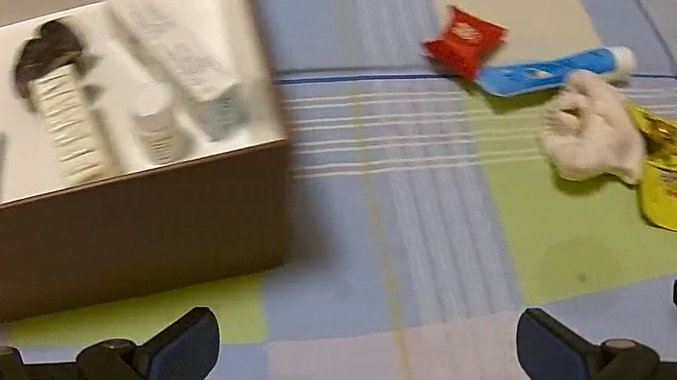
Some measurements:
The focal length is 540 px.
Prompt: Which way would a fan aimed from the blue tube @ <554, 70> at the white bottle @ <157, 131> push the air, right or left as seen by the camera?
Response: left

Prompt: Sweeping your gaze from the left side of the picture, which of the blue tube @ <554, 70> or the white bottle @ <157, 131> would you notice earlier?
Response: the white bottle

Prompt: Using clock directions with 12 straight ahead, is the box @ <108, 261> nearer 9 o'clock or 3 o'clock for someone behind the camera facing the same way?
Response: 9 o'clock

